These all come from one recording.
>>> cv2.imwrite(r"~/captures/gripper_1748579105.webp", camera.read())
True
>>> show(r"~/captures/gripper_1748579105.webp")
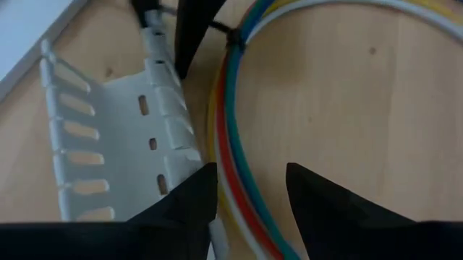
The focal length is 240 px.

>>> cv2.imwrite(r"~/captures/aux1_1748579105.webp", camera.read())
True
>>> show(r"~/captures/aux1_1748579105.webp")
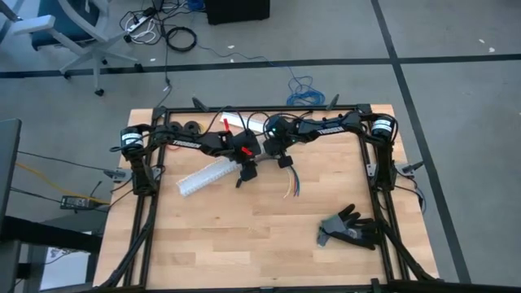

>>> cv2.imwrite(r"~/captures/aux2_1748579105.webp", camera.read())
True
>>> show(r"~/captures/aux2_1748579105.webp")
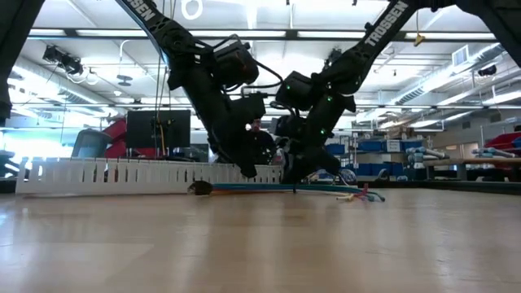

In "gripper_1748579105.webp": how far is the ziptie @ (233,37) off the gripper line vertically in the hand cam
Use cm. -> 6.1 up
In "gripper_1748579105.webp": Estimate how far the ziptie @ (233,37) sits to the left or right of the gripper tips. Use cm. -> 1.0 left
